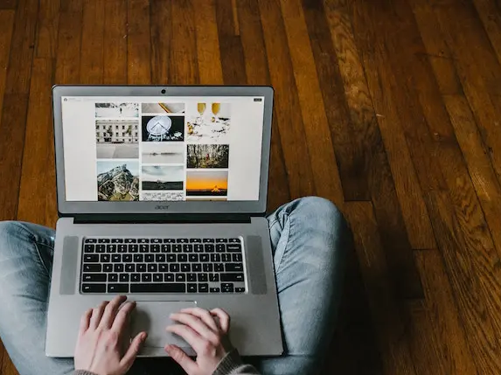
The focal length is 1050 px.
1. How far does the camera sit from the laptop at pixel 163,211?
approx. 1.80 metres
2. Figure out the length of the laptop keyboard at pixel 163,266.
approx. 0.27 metres
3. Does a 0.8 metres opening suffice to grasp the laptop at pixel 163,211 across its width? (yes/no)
yes
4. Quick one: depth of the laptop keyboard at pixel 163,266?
approx. 1.77 metres
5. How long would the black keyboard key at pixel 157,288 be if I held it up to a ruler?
approx. 0.09 metres
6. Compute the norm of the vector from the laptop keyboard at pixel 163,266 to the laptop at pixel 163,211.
approx. 0.10 metres
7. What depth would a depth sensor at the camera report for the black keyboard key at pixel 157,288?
approx. 1.74 metres
